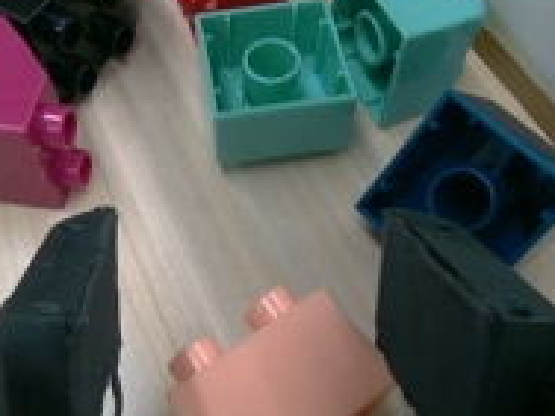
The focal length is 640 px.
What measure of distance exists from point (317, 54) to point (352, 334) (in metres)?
0.083

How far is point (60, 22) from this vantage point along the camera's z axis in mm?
142

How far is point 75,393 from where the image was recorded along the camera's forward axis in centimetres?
6.9

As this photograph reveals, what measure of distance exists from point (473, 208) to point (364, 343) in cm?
4.9

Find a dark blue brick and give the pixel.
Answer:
(473, 178)

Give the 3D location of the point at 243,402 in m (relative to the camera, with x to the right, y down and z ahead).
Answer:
(-0.005, 0.030, 0.097)

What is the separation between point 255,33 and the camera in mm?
156

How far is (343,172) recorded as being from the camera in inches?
6.19

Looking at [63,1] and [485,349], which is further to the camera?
[63,1]

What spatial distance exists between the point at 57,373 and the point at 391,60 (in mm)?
116

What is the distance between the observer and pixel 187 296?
0.457ft

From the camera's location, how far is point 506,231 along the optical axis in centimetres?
12.8

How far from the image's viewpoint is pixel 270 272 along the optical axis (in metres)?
0.143

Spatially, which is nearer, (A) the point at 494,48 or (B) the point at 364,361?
(B) the point at 364,361

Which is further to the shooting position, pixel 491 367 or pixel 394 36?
pixel 394 36

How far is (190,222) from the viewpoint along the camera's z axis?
0.148 metres

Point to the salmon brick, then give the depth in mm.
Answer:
(281, 390), 99 mm

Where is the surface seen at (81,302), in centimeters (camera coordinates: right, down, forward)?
(-2.3, 1.1, 7.2)

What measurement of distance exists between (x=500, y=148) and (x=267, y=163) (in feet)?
0.172
